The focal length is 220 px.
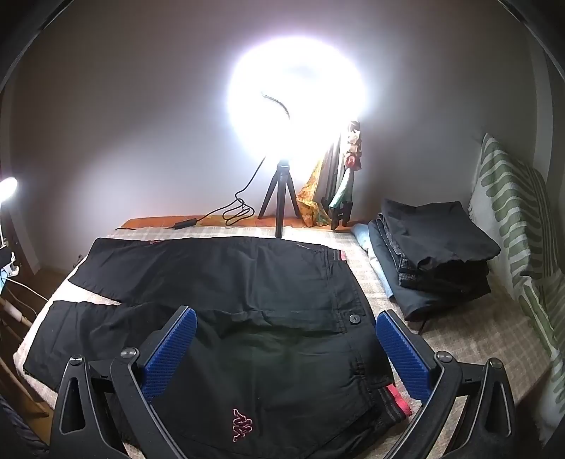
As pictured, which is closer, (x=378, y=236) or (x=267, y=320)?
(x=267, y=320)

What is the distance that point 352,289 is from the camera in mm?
377

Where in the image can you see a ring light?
(296, 92)

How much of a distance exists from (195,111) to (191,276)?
452 millimetres

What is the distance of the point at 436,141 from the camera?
1.801 feet

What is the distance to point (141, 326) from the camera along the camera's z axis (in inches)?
10.55

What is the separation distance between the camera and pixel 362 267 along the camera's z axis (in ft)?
1.485

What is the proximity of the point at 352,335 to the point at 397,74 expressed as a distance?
712 mm

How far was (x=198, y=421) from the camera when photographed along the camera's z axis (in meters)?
0.176

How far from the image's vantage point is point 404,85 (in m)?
0.469

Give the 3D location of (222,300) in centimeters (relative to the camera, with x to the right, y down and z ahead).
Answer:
(-9.9, 8.9, 35.0)

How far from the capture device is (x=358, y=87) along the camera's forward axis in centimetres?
47.7

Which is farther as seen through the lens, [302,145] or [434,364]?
[302,145]

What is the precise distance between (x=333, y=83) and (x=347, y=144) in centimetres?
16.3

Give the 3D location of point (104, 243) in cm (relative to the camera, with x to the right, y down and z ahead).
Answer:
(-49.5, -0.8, 46.9)

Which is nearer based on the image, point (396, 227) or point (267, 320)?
point (267, 320)

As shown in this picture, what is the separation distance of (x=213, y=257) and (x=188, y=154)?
1.108 feet

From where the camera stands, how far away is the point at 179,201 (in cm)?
63.1
